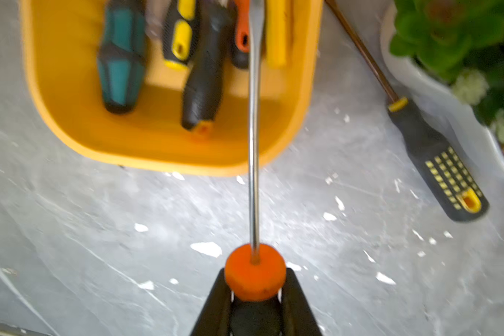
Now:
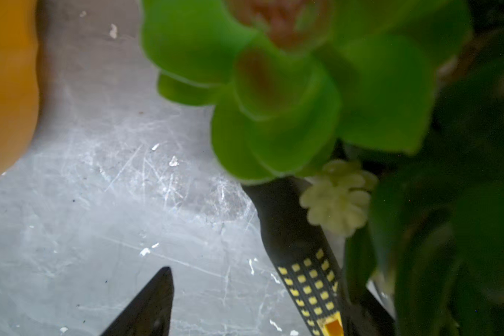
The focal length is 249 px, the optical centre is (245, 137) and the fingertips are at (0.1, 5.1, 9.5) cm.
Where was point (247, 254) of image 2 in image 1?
[393, 177]
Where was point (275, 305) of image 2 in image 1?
[416, 217]
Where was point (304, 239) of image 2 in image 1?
[440, 141]
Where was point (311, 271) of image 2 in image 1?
[448, 161]
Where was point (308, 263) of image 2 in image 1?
[445, 156]
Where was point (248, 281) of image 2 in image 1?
[395, 198]
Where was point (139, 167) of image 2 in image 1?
[326, 124]
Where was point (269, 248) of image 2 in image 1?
[415, 153]
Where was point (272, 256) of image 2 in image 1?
[418, 159]
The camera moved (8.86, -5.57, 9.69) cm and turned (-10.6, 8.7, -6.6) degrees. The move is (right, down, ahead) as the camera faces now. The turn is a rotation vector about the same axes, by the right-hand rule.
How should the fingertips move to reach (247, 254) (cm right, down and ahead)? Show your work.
In image 1: (393, 177)
Lens distortion: small
With the camera's turn undone = (393, 177) rotated by (10.6, -8.7, 6.6) degrees = (341, 143)
Parallax in y = 143 - 254 = -111 px
Pixels from centre = 143 - 137 = 6 px
Depth = (focal length · move down - pixels from centre · move ahead) / parallax = (249 · (-5.57) - 6 · 9.69) / (-111) = (-1386.93 - 58.14) / (-111) = -1445.07 / (-111) = 13.0 cm
Right of the camera ≈ 0.1 cm
Down from the camera ≈ 5.8 cm
From the fingertips = (right, down, depth) - fingertips = (0.1, 5.8, 13.0) - (0.1, 5.1, 9.5) = (0.0, 0.7, 3.5) cm
Between the fingers? no
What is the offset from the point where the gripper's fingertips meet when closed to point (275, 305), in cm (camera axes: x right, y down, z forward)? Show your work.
In image 1: (416, 217)
Lens distortion: small
With the camera's turn undone = (416, 217) rotated by (10.6, -8.7, 6.6) degrees = (353, 179)
Parallax in y = 179 - 305 = -126 px
Pixels from centre = 179 - 137 = 42 px
Depth = (focal length · move down - pixels from centre · move ahead) / parallax = (249 · (-5.57) - 42 · 9.69) / (-126) = (-1386.93 - 406.98) / (-126) = -1793.91 / (-126) = 14.2 cm
Right of the camera ≈ 1.7 cm
Down from the camera ≈ 8.9 cm
From the fingertips = (right, down, depth) - fingertips = (1.7, 8.9, 14.2) - (0.1, 5.1, 9.5) = (1.6, 3.8, 4.7) cm
Between the fingers? no
